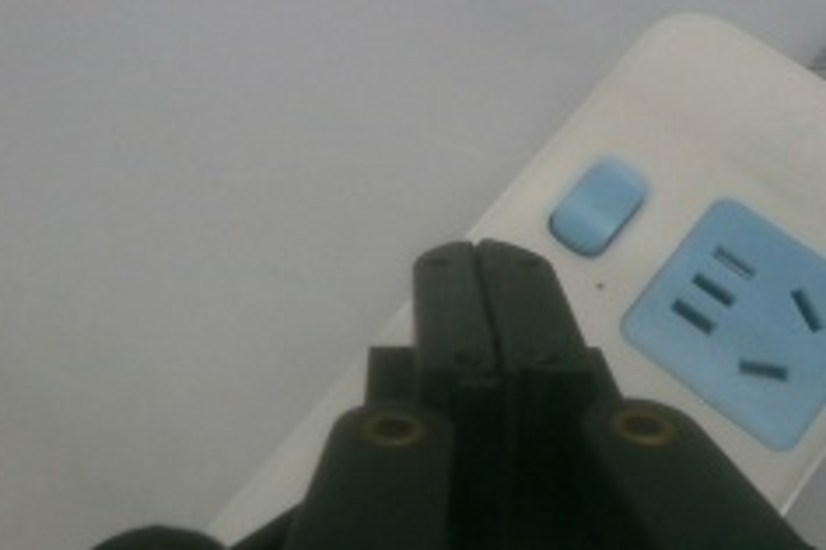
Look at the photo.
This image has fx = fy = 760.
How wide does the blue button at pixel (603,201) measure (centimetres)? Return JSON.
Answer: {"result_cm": 1.1}
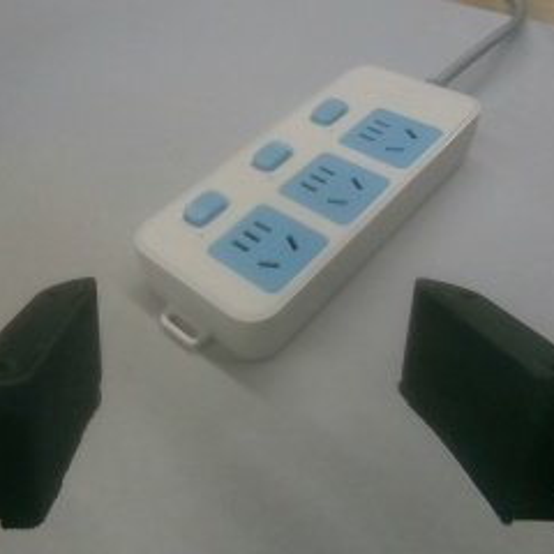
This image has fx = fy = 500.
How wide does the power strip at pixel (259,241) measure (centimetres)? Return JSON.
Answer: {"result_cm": 7.3}
